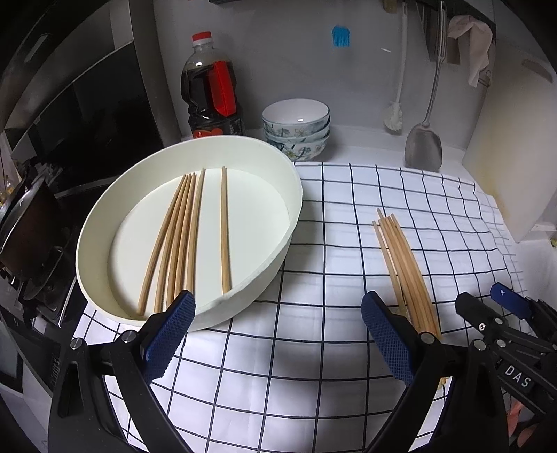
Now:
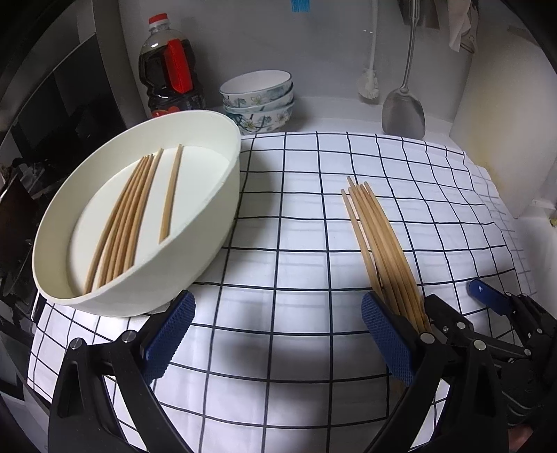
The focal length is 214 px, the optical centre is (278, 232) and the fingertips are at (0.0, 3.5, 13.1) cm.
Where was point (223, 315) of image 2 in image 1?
[282, 328]
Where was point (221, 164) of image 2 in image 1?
[270, 191]
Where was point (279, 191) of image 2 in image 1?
[321, 220]
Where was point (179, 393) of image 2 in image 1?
[242, 396]
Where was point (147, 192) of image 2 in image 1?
[197, 211]
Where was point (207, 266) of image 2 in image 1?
[266, 286]
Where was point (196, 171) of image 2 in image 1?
[245, 196]
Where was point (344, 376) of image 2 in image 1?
[378, 374]
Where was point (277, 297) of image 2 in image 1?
[326, 312]
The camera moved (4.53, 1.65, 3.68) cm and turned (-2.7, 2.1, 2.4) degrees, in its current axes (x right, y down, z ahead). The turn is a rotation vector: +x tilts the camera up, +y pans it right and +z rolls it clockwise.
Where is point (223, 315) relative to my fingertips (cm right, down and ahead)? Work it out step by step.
Match in image 1: (282, 328)
Lens distortion: too large to triangulate
Depth by eye ≈ 16.5 cm
Right of the camera ≈ -4.6 cm
Down from the camera ≈ 6.8 cm
Offset = (right, down, depth) − fingertips = (-4.6, 6.8, 16.5) − (0.0, 3.5, 13.1) = (-4.6, 3.3, 3.4) cm
Between the fingers? no
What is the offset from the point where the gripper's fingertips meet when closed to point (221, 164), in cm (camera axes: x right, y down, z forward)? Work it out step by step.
Match in image 1: (270, 191)
Lens distortion: too large to triangulate
Depth by eye ≈ 25.2 cm
Right of the camera ≈ -7.1 cm
Down from the camera ≈ -8.6 cm
Offset = (right, down, depth) − fingertips = (-7.1, -8.6, 25.2) − (0.0, 3.5, 13.1) = (-7.1, -12.1, 12.1) cm
Between the fingers? no
